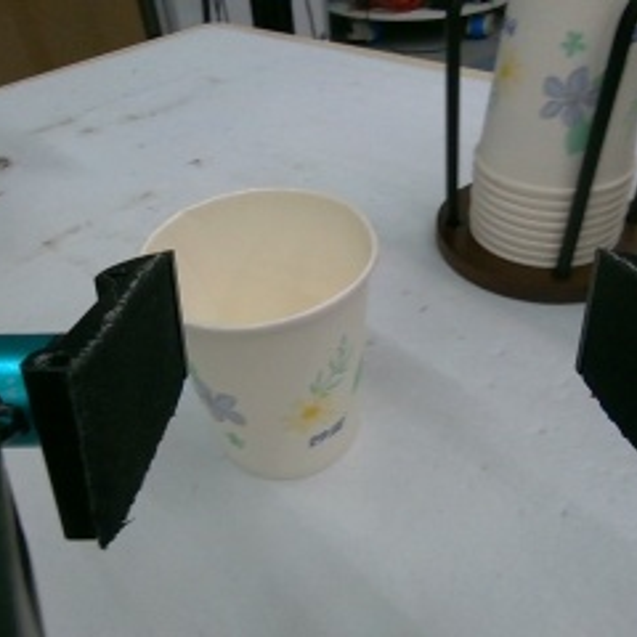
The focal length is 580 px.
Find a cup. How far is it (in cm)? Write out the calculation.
Position in the image: (272, 248)
Edge pixels: (241, 191), (338, 458)
Apparent span = √((338 − 241)² + (458 − 191)²) = 284 px
Real span ≈ 9.8 cm
Distance = focal length × real span ÷ apparent span = 580 × 9.8 ÷ 284 = 20.0 cm
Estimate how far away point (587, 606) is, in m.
0.16
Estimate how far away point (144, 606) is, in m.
0.17
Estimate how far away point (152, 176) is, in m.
0.39
